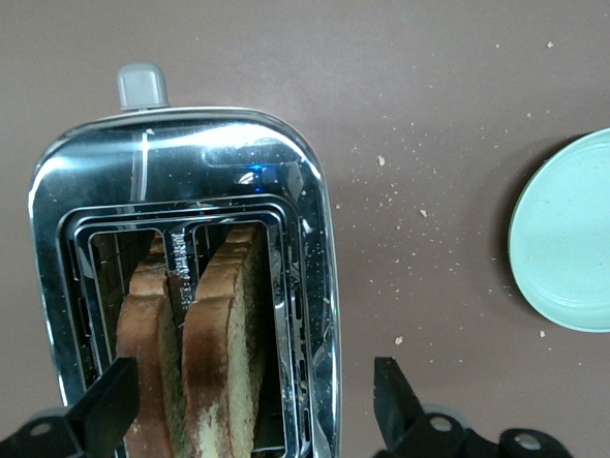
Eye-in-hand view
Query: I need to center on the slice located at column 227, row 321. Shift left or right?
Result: left
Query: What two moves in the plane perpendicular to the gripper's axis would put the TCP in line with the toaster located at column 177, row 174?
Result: left: 0.039 m, up: 0.079 m
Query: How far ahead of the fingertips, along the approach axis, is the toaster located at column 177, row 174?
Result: 0.031 m
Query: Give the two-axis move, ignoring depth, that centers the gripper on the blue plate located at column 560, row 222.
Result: right: 0.280 m, up: 0.034 m
